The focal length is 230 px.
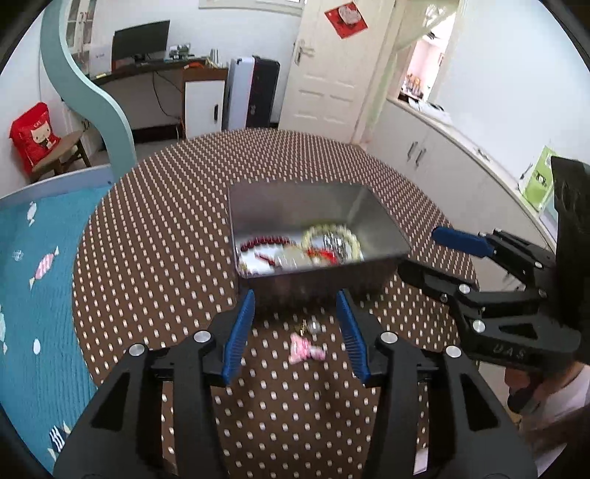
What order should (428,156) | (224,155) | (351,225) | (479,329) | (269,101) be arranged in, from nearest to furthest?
1. (479,329)
2. (351,225)
3. (224,155)
4. (428,156)
5. (269,101)

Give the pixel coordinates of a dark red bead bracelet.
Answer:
(264, 241)

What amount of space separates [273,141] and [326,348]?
0.370 m

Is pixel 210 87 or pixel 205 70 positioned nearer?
pixel 205 70

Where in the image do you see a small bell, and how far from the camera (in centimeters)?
(306,348), 16.1 centimeters

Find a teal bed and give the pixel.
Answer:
[33,258]

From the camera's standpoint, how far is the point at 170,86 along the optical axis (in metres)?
1.438

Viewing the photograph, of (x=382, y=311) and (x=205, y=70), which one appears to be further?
(x=205, y=70)

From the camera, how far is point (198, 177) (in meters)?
0.291

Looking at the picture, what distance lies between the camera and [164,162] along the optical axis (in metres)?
0.303

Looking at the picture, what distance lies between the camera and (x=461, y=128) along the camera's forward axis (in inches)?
41.58

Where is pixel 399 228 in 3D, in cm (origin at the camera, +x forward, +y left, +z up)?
(18.8, -9.2, 0.8)

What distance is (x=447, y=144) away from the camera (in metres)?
0.786

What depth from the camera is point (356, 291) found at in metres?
0.198

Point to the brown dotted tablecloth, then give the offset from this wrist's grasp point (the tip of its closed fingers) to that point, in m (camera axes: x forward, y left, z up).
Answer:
[166, 240], offset (0.079, 0.135, 0.032)

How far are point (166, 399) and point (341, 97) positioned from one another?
7.891 ft

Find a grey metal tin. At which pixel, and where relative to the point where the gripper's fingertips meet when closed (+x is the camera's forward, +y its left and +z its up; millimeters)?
(280, 206), offset (89, 15, 65)

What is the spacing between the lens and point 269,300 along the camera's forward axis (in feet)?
0.528

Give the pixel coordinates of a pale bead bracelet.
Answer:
(349, 238)

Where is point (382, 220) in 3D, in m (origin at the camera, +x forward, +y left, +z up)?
(0.208, -0.084, 0.017)

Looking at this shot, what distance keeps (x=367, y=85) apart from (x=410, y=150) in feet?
4.516

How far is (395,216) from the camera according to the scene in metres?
0.319

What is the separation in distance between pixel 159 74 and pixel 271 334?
7.269ft
